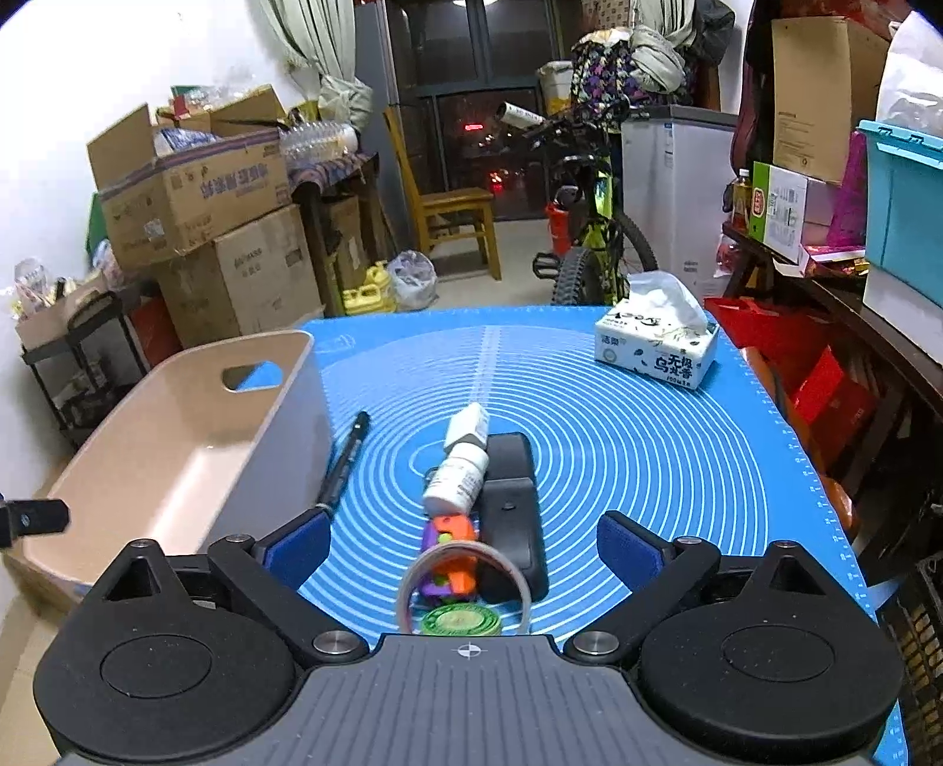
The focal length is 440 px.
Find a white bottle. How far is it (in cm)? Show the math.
Location: (453, 488)
Opposite edges: (435, 472), (478, 493)
Size in pixels = √((478 − 435)² + (493 − 472)²) = 48 px
Real size ≈ 3.7 cm
Distance = focal length × real size / size in pixels = 440 × 3.7 / 48 = 33.9 cm
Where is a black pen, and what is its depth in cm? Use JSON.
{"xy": [335, 482], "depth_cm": 37.9}
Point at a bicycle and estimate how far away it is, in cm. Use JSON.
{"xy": [587, 275], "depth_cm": 78.2}
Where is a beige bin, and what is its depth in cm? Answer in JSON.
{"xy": [194, 461], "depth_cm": 43.5}
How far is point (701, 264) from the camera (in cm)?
131.0
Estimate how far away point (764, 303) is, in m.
1.026
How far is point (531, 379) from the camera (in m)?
0.503
